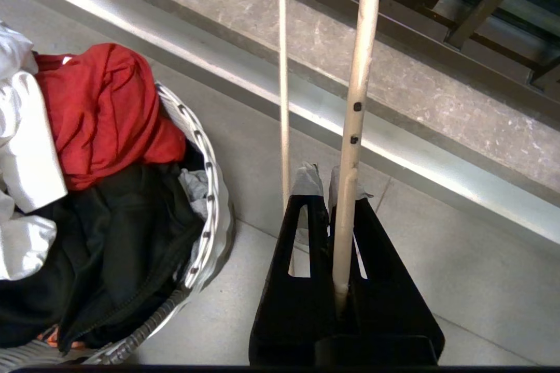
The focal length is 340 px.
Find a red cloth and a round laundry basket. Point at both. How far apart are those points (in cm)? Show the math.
Red cloth: pixel (111, 131), depth ≈ 34.6 cm
Round laundry basket: pixel (17, 358), depth ≈ 34.2 cm
Difference across the image ≈ 25.2 cm
Depth difference = 34.6 - 34.2 = 0.4 cm
Straight-line distance = √(difference across the image² + depth difference²) = √(25.2² + 0.4²) = 25.2 cm
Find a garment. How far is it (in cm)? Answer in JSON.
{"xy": [130, 226], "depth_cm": 34.8}
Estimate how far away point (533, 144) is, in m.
0.475
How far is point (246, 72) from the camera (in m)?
0.638
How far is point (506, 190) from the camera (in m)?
0.568
